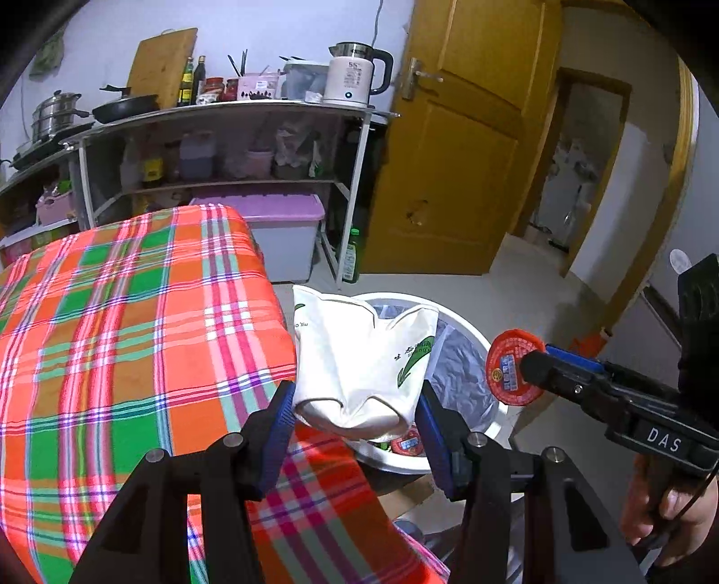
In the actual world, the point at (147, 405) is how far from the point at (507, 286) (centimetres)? 175.2
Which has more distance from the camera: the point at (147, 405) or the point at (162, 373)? point at (162, 373)
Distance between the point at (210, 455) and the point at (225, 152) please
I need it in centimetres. 125.2
